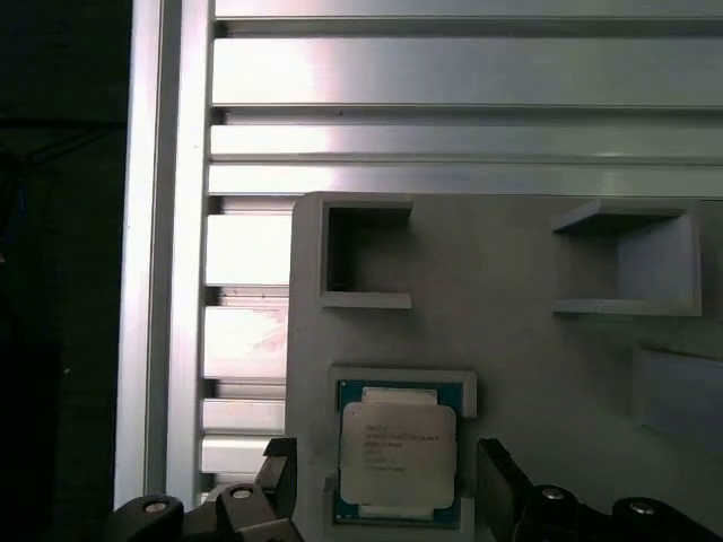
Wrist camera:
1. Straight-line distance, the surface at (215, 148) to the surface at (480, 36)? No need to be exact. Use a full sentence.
Going straight from the surface at (215, 148) to the surface at (480, 36) covers 13 cm.
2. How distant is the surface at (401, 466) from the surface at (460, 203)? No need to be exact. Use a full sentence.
In the real scene, the surface at (460, 203) and the surface at (401, 466) are separated by 11 cm, point to point.
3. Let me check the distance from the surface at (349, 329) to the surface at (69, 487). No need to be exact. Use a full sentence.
Measured in 3D, the distance from the surface at (349, 329) to the surface at (69, 487) is 116 cm.
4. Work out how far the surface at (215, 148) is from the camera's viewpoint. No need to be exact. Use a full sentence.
The camera is separated from the surface at (215, 148) by 20 cm.
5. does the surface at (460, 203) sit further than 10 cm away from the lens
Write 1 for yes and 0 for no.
1
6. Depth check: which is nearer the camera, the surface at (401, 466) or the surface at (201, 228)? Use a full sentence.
Measured from the camera, the closer of the surface at (401, 466) and the surface at (201, 228) is the surface at (401, 466).
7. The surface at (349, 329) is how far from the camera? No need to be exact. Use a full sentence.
From the lens, the surface at (349, 329) is about 19 cm away.
